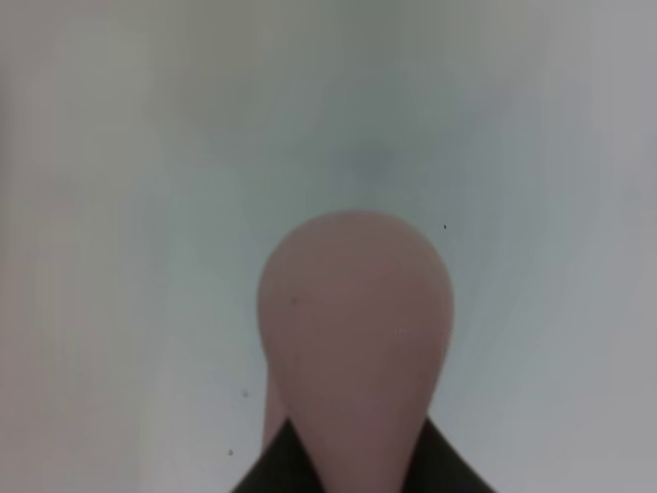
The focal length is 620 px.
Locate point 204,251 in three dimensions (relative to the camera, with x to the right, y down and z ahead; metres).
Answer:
(-0.063, 0.002, 0.315)

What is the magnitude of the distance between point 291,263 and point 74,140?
0.122m

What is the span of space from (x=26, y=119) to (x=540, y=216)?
26.0cm

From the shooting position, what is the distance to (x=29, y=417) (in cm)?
31.7

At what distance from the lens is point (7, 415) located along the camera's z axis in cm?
31.7

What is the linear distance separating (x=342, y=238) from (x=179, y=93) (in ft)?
0.354

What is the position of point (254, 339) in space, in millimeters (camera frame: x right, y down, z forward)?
(-39, 47, 318)

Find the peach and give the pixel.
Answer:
(354, 334)

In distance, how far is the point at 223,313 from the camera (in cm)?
31.6

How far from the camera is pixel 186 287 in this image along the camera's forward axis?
315mm

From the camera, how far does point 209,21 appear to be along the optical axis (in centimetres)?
30.9

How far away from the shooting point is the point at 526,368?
323 millimetres

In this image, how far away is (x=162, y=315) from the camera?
0.315 meters

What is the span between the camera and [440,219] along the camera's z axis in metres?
0.317

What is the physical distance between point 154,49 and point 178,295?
12.1 centimetres
